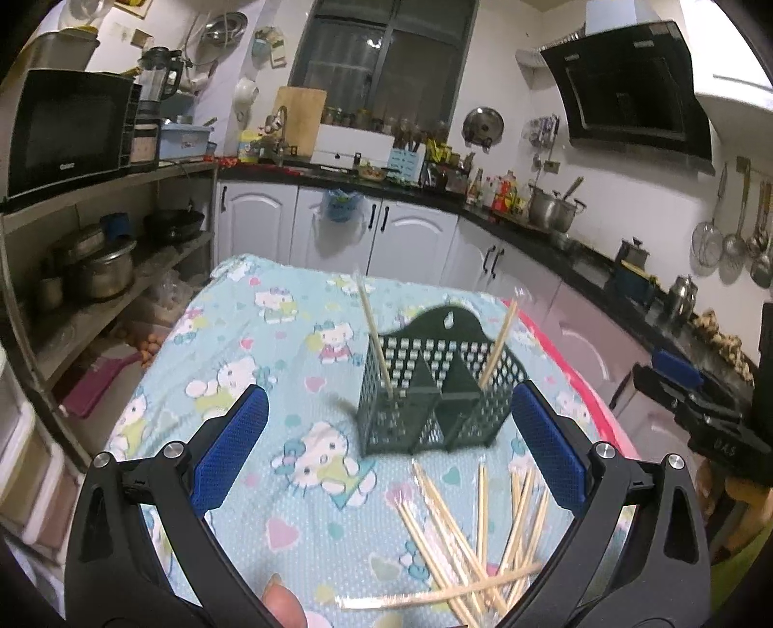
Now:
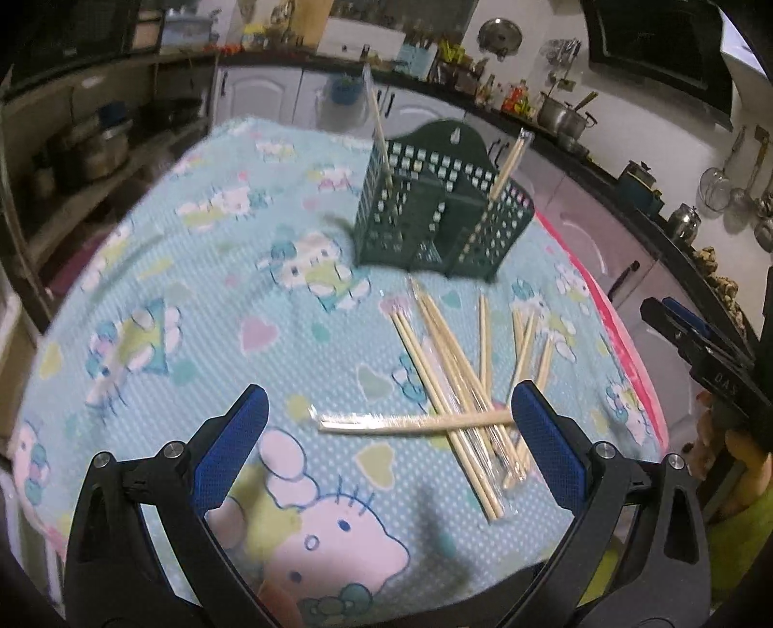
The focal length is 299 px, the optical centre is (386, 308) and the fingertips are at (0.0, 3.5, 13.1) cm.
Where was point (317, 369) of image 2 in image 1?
[336, 562]
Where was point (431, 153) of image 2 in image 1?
[426, 341]
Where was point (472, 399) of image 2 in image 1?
[468, 571]
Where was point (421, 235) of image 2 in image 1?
[421, 426]
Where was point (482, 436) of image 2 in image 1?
[476, 598]
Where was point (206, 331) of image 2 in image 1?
[236, 530]
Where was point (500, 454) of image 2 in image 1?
[491, 608]
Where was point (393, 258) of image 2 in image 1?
[396, 446]
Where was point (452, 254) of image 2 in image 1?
[452, 434]
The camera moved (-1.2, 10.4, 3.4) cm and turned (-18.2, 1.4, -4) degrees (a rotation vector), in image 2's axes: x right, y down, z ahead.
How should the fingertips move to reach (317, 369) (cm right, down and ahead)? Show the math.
Match in image 1: (336, 562)
Lens distortion: too large to triangulate
Depth ≈ 20.9 cm
Right of the camera ≈ -4.9 cm
Down from the camera ≈ 4.5 cm
From the fingertips = (right, down, depth) − fingertips = (-4.9, 4.5, 20.9) − (0.0, 3.5, 13.1) = (-4.9, 1.0, 7.8) cm
Is that point where the fingertips would close? no
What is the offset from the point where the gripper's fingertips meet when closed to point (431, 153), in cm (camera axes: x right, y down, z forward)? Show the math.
Match in image 1: (426, 341)
Lens distortion: too large to triangulate
Depth ≈ 29.5 cm
Right of the camera ≈ 5.0 cm
Down from the camera ≈ -17.0 cm
From the fingertips = (right, down, depth) − fingertips = (5.0, -17.0, 29.5) − (0.0, 3.5, 13.1) = (5.0, -20.5, 16.4) cm
Is that point where the fingertips would close? no
